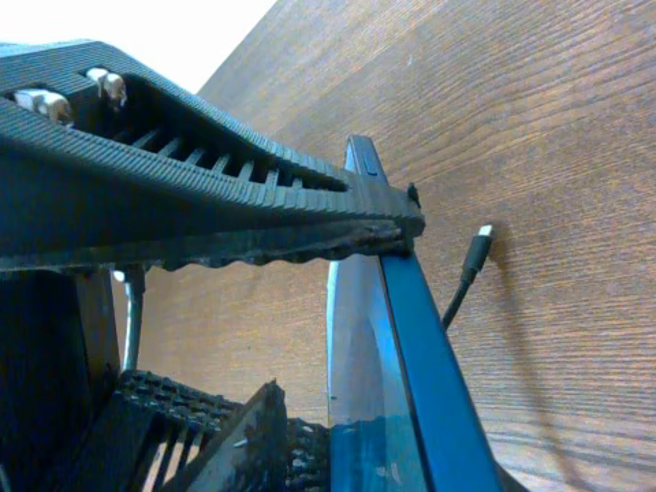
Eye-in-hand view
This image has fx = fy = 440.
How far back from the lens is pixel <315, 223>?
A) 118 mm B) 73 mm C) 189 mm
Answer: B
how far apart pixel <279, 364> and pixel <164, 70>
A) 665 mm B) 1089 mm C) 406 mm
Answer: C
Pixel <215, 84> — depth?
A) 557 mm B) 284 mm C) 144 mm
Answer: A
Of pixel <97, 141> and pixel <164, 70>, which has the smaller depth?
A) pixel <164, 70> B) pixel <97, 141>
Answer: B
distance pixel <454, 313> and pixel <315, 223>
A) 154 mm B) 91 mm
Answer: A
